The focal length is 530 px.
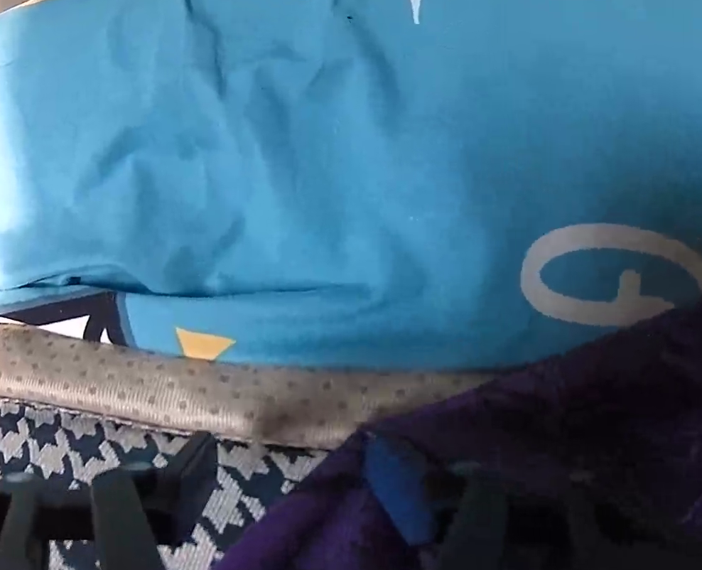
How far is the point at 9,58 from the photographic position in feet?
0.630

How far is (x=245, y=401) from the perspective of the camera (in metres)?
0.182

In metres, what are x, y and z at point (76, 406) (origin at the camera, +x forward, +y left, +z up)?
(0.188, 0.109, -0.048)

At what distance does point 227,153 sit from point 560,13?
127mm

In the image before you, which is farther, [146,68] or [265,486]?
[146,68]

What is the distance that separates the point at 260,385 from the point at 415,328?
0.058 m

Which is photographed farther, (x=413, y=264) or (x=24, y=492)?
(x=413, y=264)

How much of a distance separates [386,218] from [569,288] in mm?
68

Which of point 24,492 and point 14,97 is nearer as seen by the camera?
point 24,492

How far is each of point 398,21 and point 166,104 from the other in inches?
3.48

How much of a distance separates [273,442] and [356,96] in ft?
0.394

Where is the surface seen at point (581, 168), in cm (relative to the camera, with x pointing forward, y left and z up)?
(16.3, -7.7, 3.9)

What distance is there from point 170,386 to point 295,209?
0.080 metres

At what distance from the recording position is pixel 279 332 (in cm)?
18.8

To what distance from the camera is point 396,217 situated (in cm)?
17.9

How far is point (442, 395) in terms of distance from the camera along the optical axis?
0.574 feet

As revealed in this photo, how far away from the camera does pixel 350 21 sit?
164 millimetres

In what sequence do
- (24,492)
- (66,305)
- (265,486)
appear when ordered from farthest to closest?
1. (66,305)
2. (265,486)
3. (24,492)

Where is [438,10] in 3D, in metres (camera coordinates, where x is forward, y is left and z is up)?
(0.159, -0.031, 0.092)

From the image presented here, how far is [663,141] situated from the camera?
15.4 centimetres

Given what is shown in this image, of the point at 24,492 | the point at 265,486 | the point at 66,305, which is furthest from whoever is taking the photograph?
the point at 66,305

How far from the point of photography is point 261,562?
0.397 feet

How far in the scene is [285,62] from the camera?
0.169m
